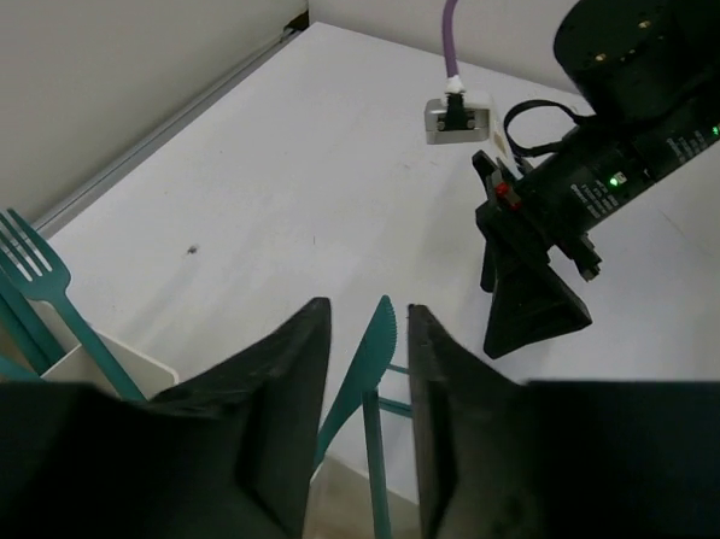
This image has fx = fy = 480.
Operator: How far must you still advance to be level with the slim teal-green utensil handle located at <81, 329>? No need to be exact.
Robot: ~4cm.
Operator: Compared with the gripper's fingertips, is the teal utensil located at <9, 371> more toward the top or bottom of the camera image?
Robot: Bottom.
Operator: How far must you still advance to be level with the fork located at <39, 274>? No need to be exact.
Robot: ~6cm.
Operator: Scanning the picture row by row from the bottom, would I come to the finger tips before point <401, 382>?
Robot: No.
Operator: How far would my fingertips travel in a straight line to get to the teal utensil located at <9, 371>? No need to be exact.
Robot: ~19cm.
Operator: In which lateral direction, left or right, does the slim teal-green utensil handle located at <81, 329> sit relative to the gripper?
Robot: Left.
